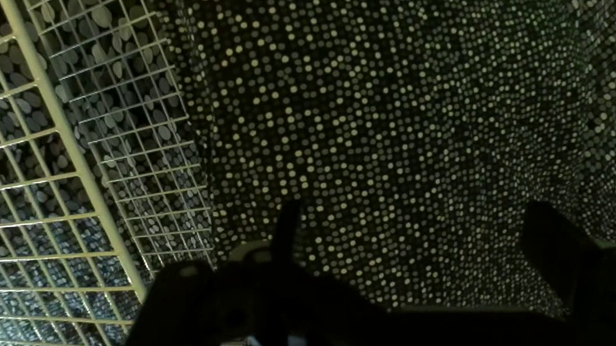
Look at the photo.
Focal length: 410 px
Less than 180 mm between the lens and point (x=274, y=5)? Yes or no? no
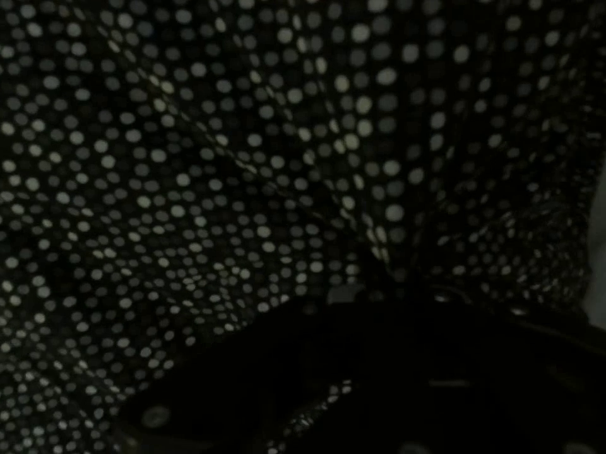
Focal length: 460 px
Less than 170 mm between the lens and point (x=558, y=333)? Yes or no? yes
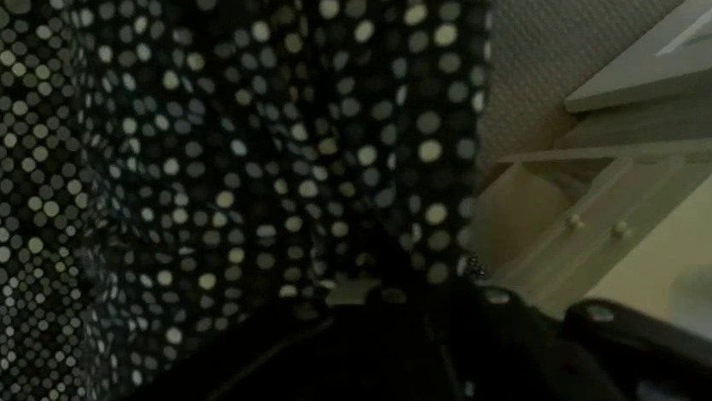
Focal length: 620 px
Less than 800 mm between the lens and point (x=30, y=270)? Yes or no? yes
